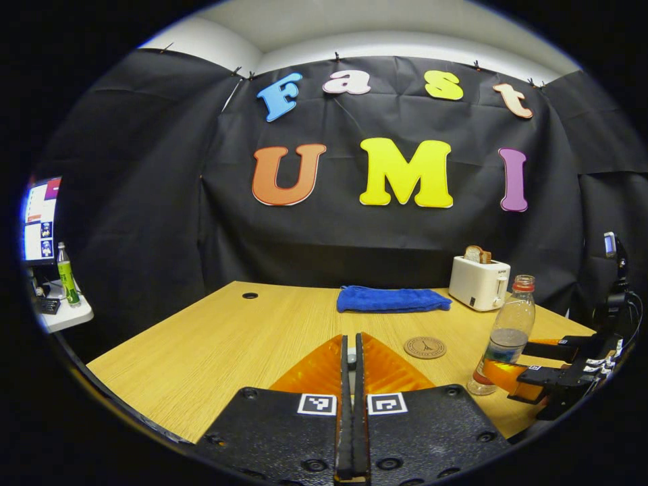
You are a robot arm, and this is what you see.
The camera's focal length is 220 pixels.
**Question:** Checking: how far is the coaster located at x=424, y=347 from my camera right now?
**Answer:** Somewhere near 34.0 centimetres.

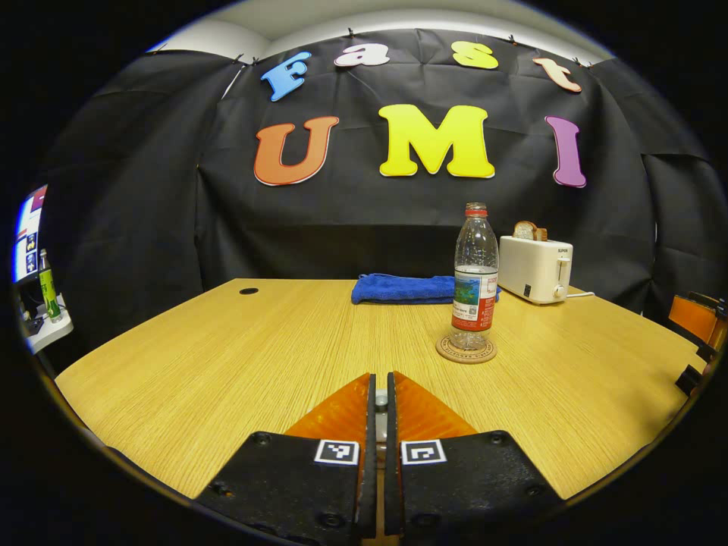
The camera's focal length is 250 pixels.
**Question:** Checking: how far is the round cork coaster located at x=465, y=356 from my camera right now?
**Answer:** Somewhere near 27.4 centimetres.

